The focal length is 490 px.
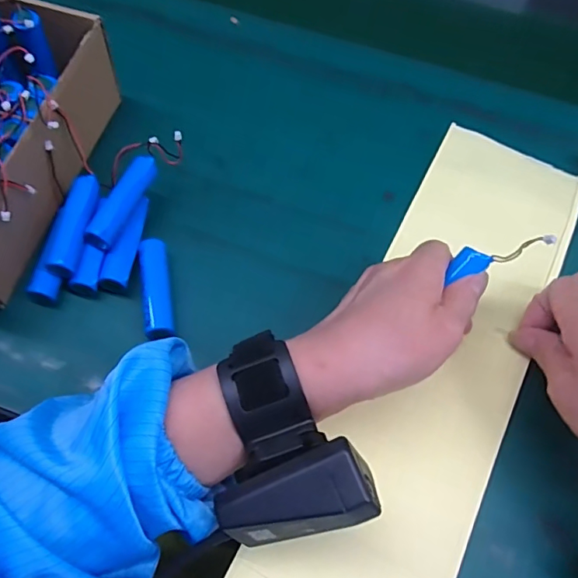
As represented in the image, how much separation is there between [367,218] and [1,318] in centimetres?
26.2

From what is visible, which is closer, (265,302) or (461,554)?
(461,554)

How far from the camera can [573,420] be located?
25.9cm

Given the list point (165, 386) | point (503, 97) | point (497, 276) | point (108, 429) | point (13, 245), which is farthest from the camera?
point (503, 97)

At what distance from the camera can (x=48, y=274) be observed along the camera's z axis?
30.5cm

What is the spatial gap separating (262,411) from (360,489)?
0.053 m

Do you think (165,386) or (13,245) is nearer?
(165,386)

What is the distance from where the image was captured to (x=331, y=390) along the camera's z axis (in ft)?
0.749

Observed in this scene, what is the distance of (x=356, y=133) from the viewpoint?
0.409m

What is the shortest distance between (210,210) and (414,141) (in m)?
0.174

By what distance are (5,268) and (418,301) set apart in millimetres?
249

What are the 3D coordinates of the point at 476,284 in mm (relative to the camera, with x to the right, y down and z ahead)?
(105, -1, 290)

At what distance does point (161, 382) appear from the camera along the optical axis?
22.5 cm

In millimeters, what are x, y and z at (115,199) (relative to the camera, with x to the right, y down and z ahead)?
(-115, -58, 314)

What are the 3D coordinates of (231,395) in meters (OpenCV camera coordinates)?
(-0.027, 0.050, 0.221)

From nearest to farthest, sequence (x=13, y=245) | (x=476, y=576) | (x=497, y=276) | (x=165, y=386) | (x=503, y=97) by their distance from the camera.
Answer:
(x=165, y=386) < (x=476, y=576) < (x=13, y=245) < (x=497, y=276) < (x=503, y=97)

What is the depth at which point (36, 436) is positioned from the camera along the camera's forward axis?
0.692 feet

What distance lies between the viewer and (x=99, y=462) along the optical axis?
0.639ft

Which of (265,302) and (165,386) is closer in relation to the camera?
(165,386)

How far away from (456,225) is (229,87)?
217 mm

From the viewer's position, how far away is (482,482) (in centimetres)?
28.7

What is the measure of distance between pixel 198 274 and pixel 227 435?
13.6 cm

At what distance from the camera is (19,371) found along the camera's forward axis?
0.948ft
